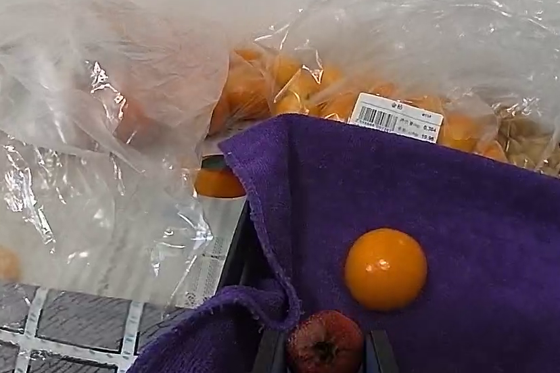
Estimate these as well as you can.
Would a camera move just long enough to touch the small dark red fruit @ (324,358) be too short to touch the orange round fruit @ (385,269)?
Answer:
yes
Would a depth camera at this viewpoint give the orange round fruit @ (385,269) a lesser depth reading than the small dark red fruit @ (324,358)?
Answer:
no
